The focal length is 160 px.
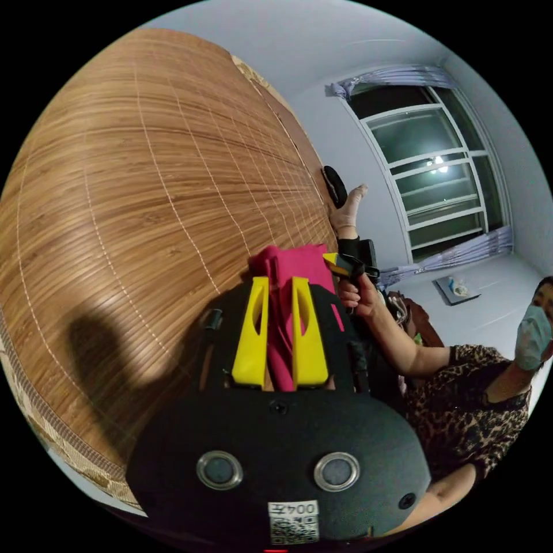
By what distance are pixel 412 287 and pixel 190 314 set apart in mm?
3034

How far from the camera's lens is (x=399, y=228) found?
6.540ft

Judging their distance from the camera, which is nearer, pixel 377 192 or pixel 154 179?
pixel 154 179

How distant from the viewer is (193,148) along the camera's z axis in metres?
0.16

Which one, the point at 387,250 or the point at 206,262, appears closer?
the point at 206,262

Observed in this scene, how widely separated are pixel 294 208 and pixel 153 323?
40.6cm

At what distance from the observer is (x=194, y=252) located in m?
0.15

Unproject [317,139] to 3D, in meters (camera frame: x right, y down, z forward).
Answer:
(0.559, -2.046, 1.767)

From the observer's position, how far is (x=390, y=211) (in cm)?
192.8

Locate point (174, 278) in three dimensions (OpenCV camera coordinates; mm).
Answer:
(-94, -3, 130)

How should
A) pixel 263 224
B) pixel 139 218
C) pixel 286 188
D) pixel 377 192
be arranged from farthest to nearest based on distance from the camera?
pixel 377 192, pixel 286 188, pixel 263 224, pixel 139 218

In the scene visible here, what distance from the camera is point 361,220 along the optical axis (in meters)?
2.13

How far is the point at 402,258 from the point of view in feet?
7.08

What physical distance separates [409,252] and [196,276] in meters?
2.97

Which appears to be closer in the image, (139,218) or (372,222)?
(139,218)

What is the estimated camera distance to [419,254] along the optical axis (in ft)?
6.84

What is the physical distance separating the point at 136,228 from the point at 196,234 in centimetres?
6.5

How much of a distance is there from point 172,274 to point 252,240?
134mm

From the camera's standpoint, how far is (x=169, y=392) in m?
0.10

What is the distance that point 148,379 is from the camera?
3.44 inches

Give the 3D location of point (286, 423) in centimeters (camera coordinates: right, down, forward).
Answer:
(0.3, 4.8, 4.2)

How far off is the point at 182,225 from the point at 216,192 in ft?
0.27

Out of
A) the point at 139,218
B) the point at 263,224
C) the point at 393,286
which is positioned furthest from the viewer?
the point at 393,286
